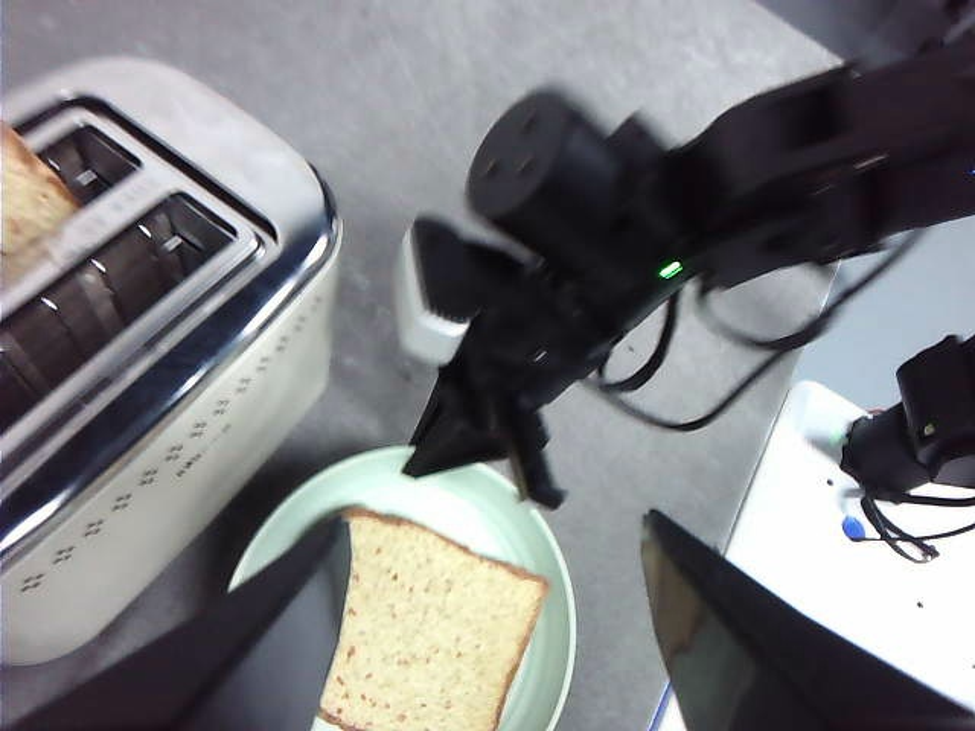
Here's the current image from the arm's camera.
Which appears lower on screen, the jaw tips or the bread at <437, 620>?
the bread at <437, 620>
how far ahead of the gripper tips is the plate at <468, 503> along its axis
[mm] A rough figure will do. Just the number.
286
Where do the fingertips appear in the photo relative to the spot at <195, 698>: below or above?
above
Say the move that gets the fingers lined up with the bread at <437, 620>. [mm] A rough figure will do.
left 36, down 209
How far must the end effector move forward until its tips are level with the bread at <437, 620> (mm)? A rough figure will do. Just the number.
220
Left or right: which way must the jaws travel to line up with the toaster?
left
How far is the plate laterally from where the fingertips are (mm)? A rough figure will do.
left 21
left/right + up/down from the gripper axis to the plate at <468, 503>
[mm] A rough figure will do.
left 21, down 171
